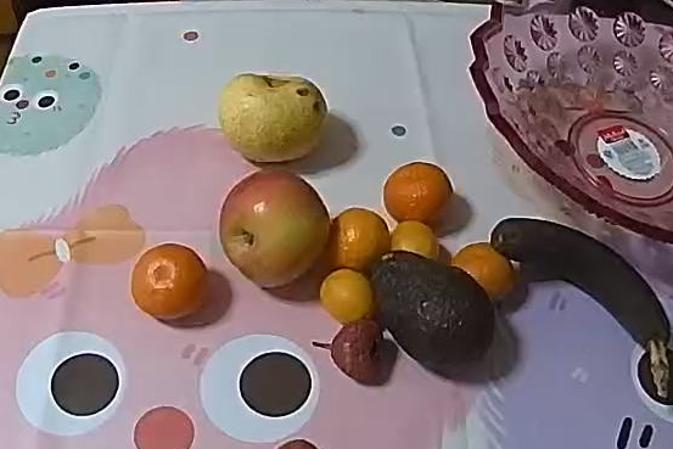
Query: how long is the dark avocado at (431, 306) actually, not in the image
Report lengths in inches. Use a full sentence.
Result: The physical length of the dark avocado at (431, 306) comes to roughly 3in.
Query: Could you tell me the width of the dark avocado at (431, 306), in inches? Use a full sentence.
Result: The width across the dark avocado at (431, 306) works out to 2in.
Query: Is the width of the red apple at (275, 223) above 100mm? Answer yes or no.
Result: no
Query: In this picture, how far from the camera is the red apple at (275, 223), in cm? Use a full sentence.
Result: The red apple at (275, 223) is at a depth of 44cm.
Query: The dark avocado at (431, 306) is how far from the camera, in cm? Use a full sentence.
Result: In camera coordinates, the dark avocado at (431, 306) has a depth of 41cm.
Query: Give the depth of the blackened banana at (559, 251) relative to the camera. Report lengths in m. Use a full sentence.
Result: The distance from the camera to the blackened banana at (559, 251) is 0.45m.
